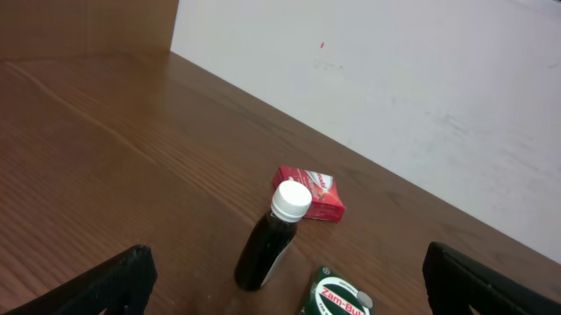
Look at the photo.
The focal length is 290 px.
In the camera on the hand, the green Zam-Buk box at pixel (336,298) is how much up or down from the gripper center line, in centimeters? Roughly is fine. -> 16 centimeters down in the tool frame.
how far is the red box at pixel (328,208) off the gripper centerline, left or right, in centimeters? Roughly is fine. -> I'd say 6 centimeters to the right.
Tell me the along-axis distance from the gripper's tips to the white cap at pixel (291,202). Give it in centimeters. Roughly is fine. -> Approximately 11 centimeters.
How far does the hand have to reach forward to get level with the dark bottle at pixel (273,233), in centimeters? Roughly is fine. -> Close to 11 centimeters.
If I wanted my jaws lined up with the green Zam-Buk box at pixel (336,298), how far would I slide sideways, in centimeters? Roughly is fine. -> It comes to 5 centimeters to the right.
